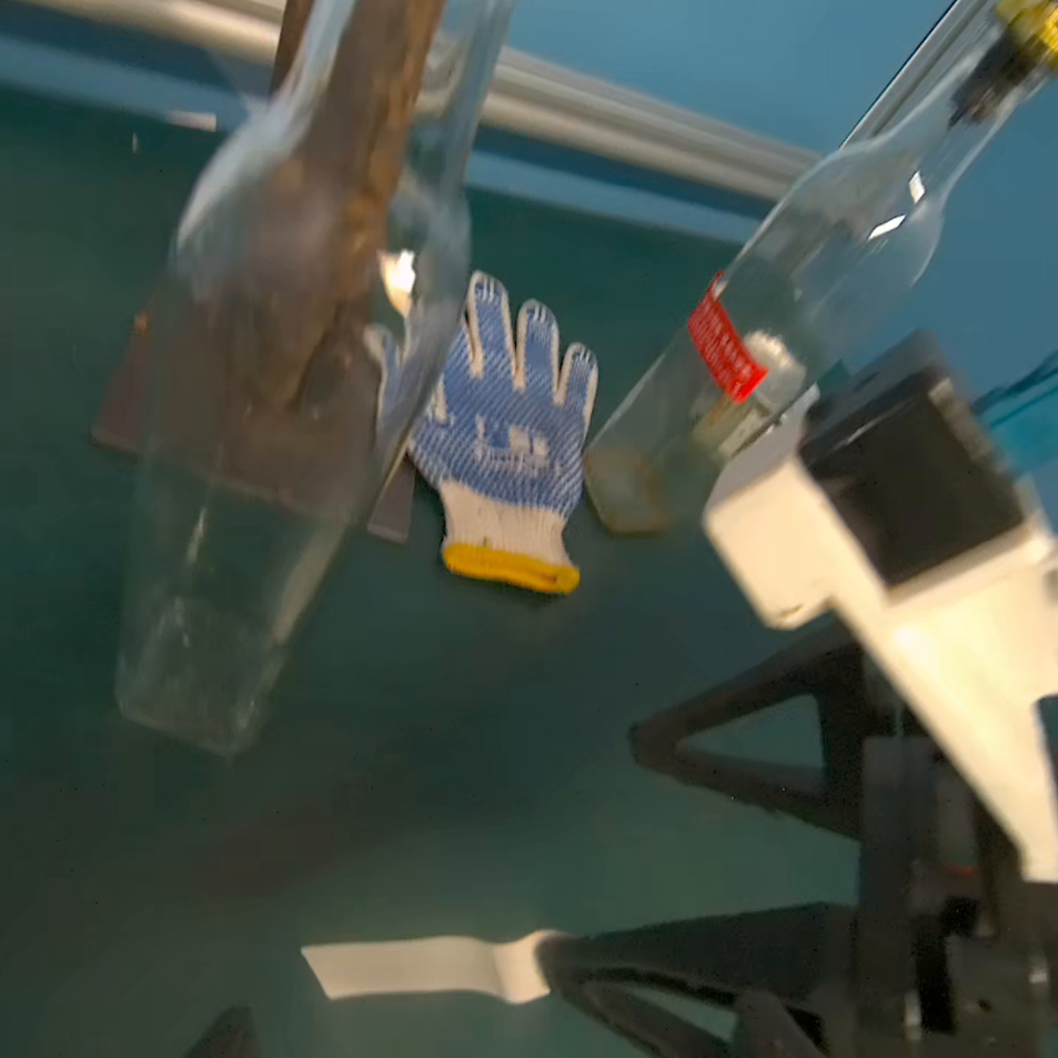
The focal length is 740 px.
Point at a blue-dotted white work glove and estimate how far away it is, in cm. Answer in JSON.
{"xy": [505, 413], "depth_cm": 42.2}
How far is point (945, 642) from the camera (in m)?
0.127
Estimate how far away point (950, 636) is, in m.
0.127
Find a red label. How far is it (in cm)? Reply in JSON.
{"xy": [735, 372], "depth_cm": 34.2}
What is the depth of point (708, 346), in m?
0.349
